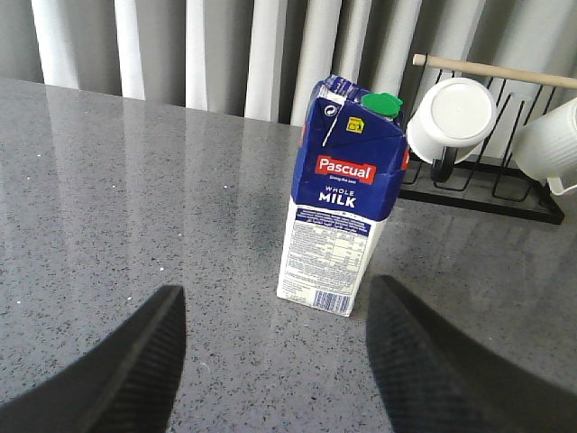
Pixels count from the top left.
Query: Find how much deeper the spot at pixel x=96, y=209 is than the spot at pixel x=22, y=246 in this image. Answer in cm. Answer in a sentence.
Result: The camera's distance to the spot at pixel x=96, y=209 is greater than its distance to the spot at pixel x=22, y=246 by 6.7 centimetres.
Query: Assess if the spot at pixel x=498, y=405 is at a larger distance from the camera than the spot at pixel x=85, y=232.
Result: nope
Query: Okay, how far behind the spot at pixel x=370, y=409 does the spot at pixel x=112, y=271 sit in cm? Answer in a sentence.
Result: From the camera, the spot at pixel x=112, y=271 is more distant than the spot at pixel x=370, y=409 by 8.7 centimetres.
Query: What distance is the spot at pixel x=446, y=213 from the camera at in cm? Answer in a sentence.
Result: The distance from the camera to the spot at pixel x=446, y=213 is 60.4 centimetres.
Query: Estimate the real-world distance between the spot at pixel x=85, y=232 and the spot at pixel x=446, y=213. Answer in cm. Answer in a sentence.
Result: Measured point to point, the spot at pixel x=85, y=232 and the spot at pixel x=446, y=213 are 45.1 centimetres apart.
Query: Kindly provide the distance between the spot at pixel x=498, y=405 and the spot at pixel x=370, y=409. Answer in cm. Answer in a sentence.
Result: Taking depth into account, the spot at pixel x=498, y=405 and the spot at pixel x=370, y=409 are 30.7 centimetres apart.
